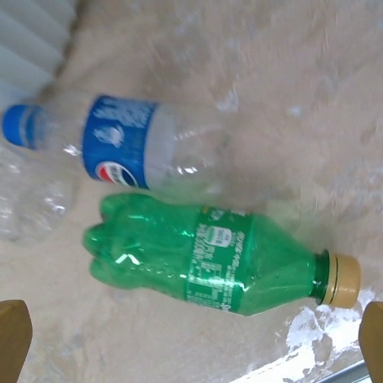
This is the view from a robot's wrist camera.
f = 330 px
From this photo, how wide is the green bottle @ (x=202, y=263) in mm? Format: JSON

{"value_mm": 55}

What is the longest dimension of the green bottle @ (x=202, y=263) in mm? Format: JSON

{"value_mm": 158}

